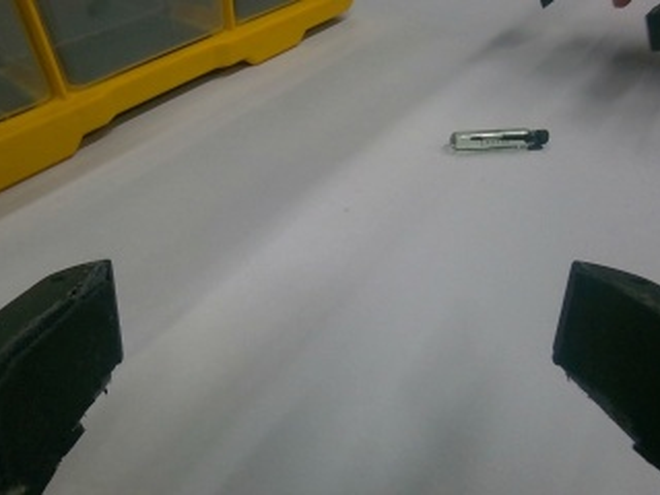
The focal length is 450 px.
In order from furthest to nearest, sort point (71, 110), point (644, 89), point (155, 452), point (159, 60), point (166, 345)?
1. point (644, 89)
2. point (159, 60)
3. point (71, 110)
4. point (166, 345)
5. point (155, 452)

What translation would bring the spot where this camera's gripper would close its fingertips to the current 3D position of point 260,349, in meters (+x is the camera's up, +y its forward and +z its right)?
(-0.029, 0.044, -0.026)

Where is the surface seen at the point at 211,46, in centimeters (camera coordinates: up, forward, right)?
(12.7, 27.7, -7.5)

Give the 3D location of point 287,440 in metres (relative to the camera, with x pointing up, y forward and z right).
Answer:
(-0.059, 0.136, -0.013)

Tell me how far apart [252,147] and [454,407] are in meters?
0.166

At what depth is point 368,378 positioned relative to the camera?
152 mm

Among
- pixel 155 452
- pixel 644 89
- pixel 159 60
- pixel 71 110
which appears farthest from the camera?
pixel 644 89

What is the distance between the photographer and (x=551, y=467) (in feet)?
0.446

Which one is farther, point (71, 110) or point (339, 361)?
point (71, 110)

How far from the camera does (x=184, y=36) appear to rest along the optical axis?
0.266 m

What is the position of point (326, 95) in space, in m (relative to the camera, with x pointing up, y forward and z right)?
(0.097, 0.288, -0.003)

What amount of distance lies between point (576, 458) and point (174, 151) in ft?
0.721

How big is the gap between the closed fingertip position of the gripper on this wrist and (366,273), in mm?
72

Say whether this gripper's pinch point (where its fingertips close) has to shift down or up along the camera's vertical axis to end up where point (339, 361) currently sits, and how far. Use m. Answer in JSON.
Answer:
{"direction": "down", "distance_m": 0.032}

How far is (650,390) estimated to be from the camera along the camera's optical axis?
0.071 metres

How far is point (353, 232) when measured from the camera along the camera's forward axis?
0.201 meters

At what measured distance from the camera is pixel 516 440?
14.1cm

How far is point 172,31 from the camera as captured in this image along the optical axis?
0.258 meters

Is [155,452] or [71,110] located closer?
[155,452]

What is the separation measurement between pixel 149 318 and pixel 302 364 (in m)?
0.060

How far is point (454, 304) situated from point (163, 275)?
116mm

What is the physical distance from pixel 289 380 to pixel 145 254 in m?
0.085

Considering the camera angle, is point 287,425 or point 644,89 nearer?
point 287,425

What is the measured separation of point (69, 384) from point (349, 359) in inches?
4.07

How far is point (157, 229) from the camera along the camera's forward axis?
0.196 meters

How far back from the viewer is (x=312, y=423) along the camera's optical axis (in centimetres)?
14.0

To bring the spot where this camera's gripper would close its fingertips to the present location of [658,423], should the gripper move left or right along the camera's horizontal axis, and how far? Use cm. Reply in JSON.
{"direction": "right", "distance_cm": 4.8}
